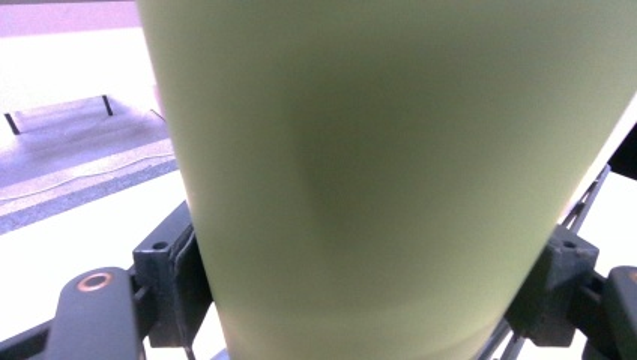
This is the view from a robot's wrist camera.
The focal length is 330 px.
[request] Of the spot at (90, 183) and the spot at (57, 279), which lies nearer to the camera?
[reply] the spot at (57, 279)
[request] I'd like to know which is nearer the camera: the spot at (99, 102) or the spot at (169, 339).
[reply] the spot at (169, 339)
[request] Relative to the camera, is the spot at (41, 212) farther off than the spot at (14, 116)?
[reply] no
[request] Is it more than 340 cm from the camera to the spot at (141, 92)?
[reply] no
